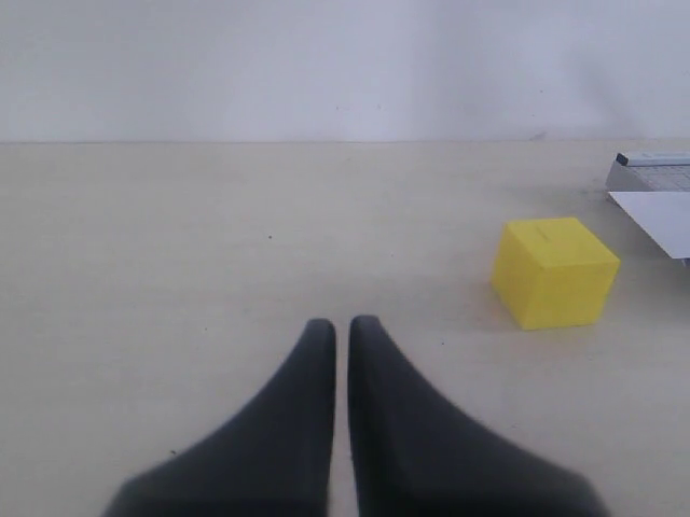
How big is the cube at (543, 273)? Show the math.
Actual size ≈ 9.1 cm
Edges: (491, 276), (616, 270)
Apparent size = √((616 - 491)² + (276 - 270)²) = 125 px
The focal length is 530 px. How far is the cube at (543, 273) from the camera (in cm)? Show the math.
Depth = focal length · actual size / apparent size = 530 · 9.1 / 125 = 38.6 cm
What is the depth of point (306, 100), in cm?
64.4
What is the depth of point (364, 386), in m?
0.087
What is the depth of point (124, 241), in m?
0.468
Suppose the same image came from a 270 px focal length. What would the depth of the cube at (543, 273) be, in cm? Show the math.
Depth = focal length · actual size / apparent size = 270 · 9.1 / 125 = 19.7 cm
